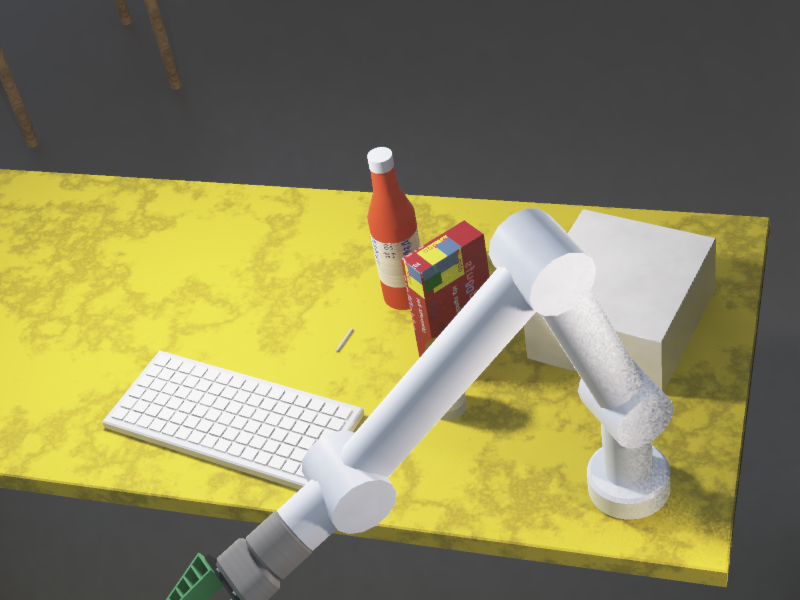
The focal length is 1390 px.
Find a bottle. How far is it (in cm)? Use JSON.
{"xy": [390, 227], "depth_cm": 170.3}
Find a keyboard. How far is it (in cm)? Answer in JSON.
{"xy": [228, 417], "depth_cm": 168.0}
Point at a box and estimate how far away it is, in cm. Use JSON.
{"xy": [444, 279], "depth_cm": 161.5}
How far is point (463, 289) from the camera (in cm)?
164.5
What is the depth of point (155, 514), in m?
2.47
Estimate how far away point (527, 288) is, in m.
1.22
